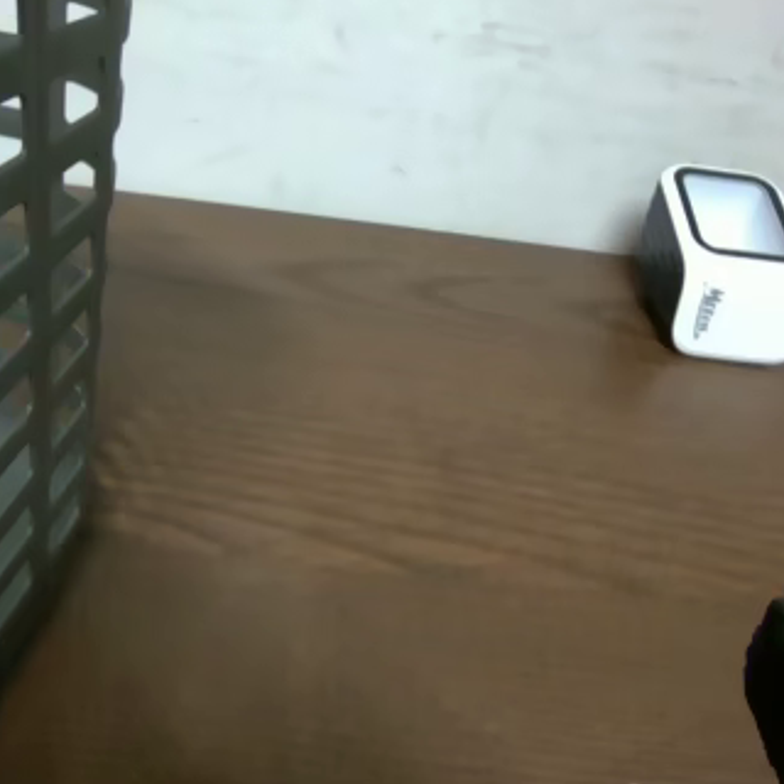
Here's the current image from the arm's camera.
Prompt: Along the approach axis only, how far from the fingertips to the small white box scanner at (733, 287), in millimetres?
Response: 372 millimetres

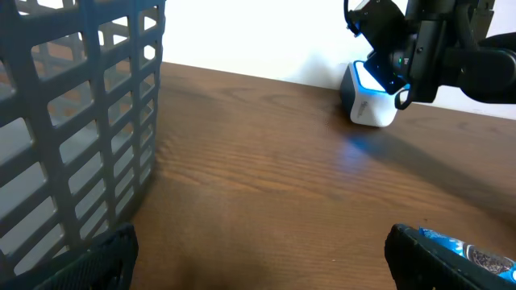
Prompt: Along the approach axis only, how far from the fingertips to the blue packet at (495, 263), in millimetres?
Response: 114 millimetres

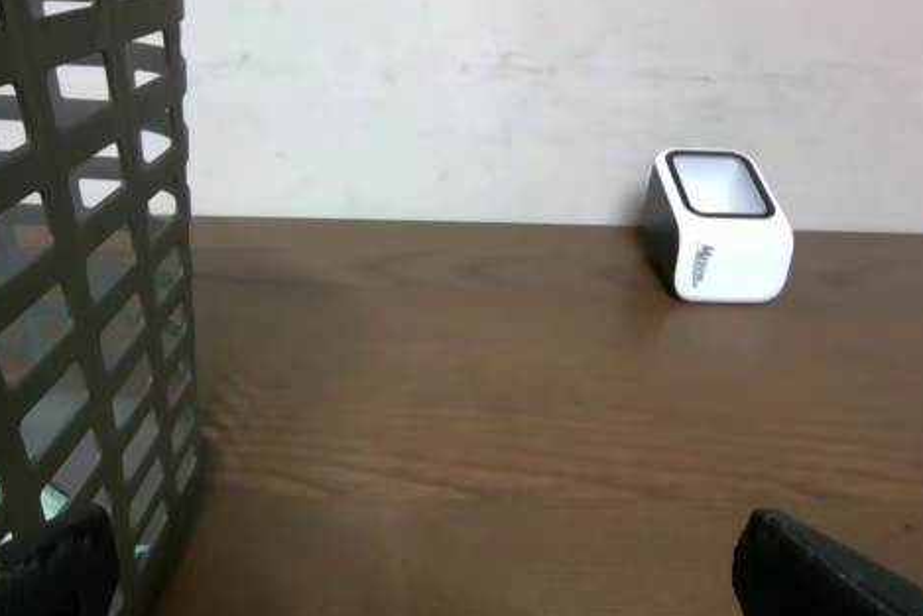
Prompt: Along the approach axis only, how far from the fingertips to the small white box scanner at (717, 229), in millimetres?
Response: 381 millimetres

